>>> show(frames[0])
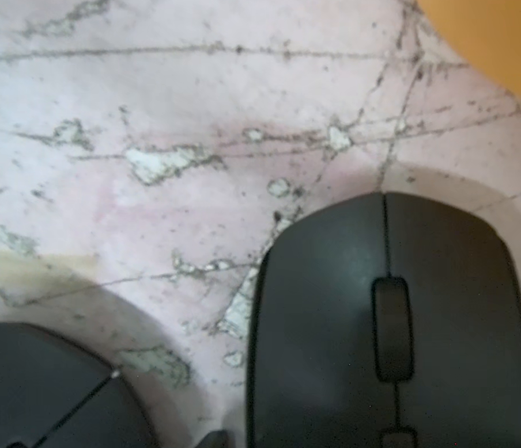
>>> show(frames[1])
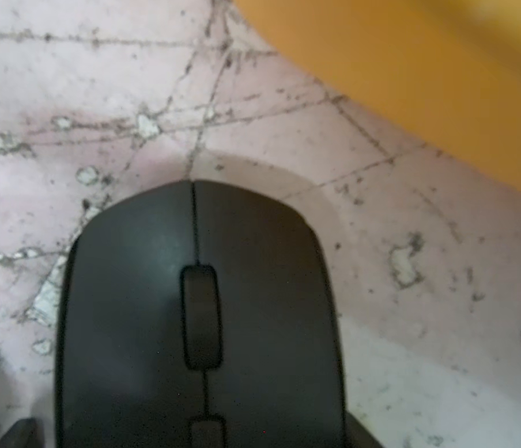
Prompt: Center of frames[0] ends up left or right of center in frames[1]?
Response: left

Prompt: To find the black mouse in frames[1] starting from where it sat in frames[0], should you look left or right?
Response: left

